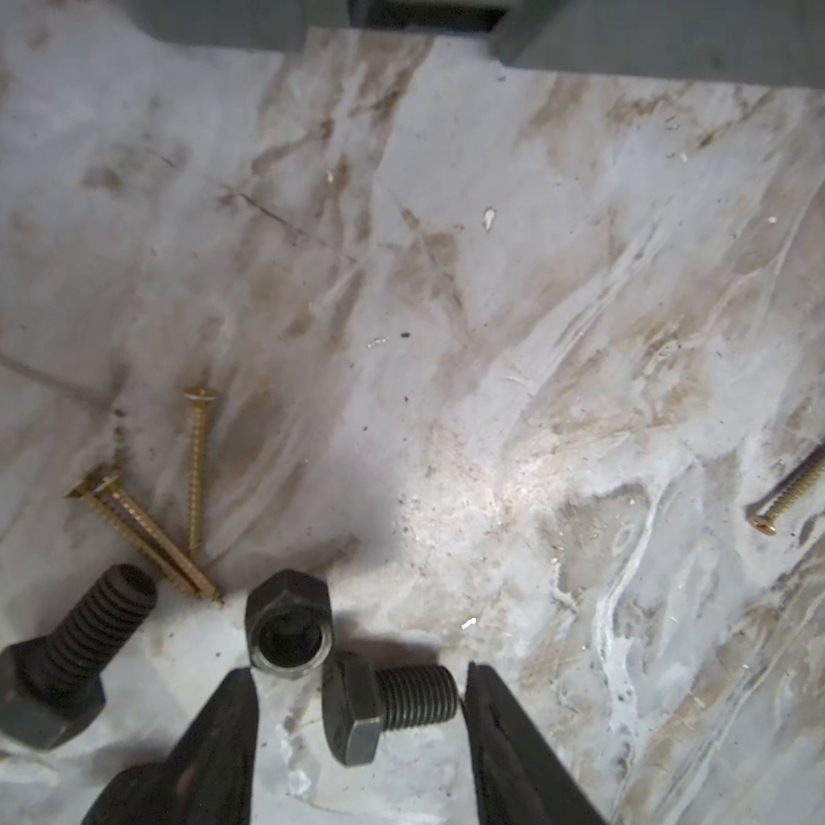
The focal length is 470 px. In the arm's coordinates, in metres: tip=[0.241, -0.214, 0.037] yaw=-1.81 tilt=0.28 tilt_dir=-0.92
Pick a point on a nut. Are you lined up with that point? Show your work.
Nut: pixel (289, 617)
Going straight down, the gripper lands at: (340, 606)
Error right in the image ≈ -0.014 m
Error up in the image ≈ 0.006 m (as if seen from straight overhead; perspective puts the point's pixel below the landing spot)
Image right, in the arm's axes = (cos(yaw), sin(yaw)) = (cos(-1.81), sin(-1.81)) = (-0.237, -0.972)
Image up, in the arm's axes = (-sin(yaw), cos(yaw)) = (0.972, -0.237)
Move = error right · image right + error up · image up = -0.014 · (-0.237, -0.972) + 0.006 · (0.972, -0.237) = (0.009, 0.012) m
Target = tip + move = (0.241, -0.214) + (0.009, 0.012) = (0.250, -0.202) m
Length of the move = √(0.009² + 0.012²) = 0.015 m
Lined up (within 0.02 m)? 0.015 < 0.02, so yes
